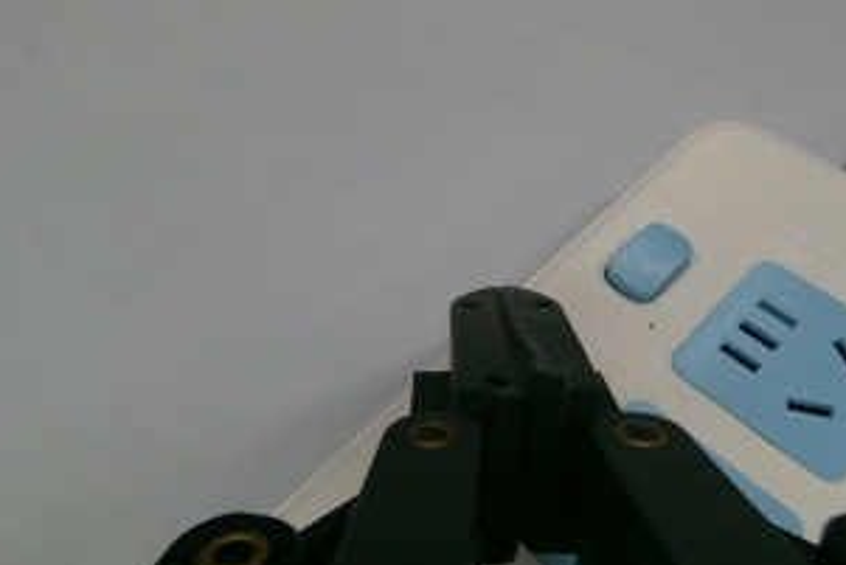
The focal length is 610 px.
[request] To find the power strip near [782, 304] in a copy of this photo flipped top-to-bottom, should you look on the left or right?
[reply] right
[request] Which image half, right or left, should the arm drop a lid in so it shares a side with the power strip?
[reply] right
